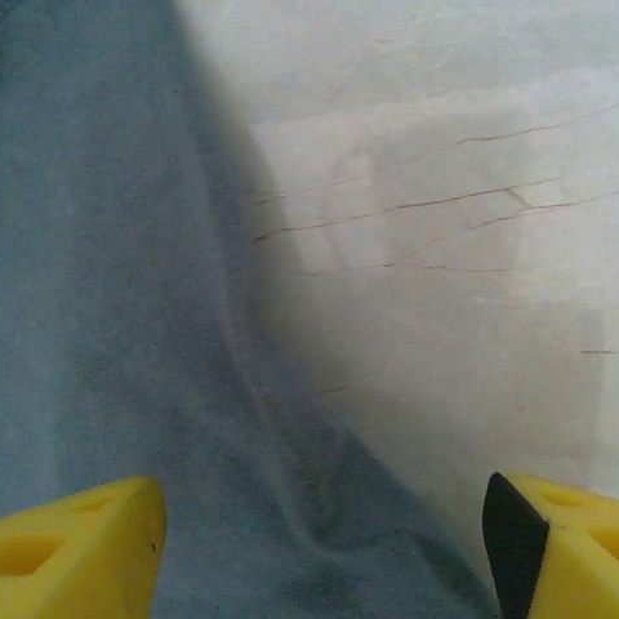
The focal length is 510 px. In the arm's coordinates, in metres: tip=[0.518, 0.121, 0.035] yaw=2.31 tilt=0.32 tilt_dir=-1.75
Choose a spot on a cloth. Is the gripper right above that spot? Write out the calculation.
Cloth: pixel (92, 347)
Where the gripper would land: (339, 457)
Gap right in the picture ≈ -0.058 m
Gap up in the picture ≈ 0.021 m
Picture right, in the arm's axes = (cos(yaw), sin(yaw)) = (cos(2.31), sin(2.31)) = (-0.674, 0.739)
Picture up, in the arm's axes = (-sin(yaw), cos(yaw)) = (-0.739, -0.674)
Move = gap right × picture right + gap up × picture up = -0.058 × (-0.674, 0.739) + 0.021 × (-0.739, -0.674) = (0.024, -0.057) m
Target = tip + move = (0.518, 0.121) + (0.024, -0.057) = (0.542, 0.064) m
Length of the move = √(0.024² + (-0.057)²) = 0.062 m
Lined up (within 0.02 m)? 0.062 ≥ 0.02, so no
